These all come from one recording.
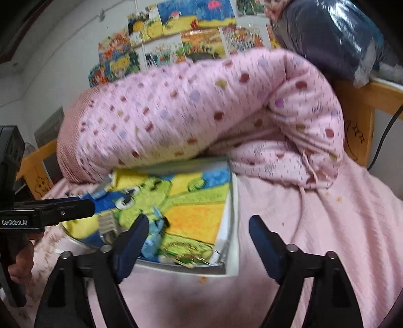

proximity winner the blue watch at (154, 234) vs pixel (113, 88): the blue watch at (154, 234)
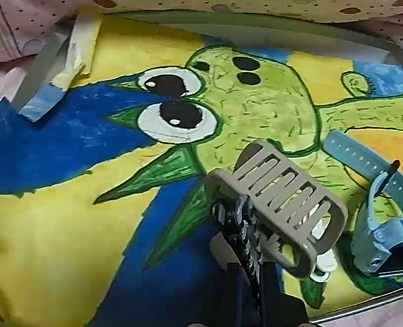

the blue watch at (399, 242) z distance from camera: 11.4 cm
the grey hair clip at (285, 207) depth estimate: 11.0 cm
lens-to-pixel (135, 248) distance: 14.5 cm
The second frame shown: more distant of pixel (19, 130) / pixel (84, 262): pixel (19, 130)
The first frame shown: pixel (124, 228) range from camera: 25.1 cm
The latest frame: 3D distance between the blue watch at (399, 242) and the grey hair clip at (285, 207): 6.1 cm
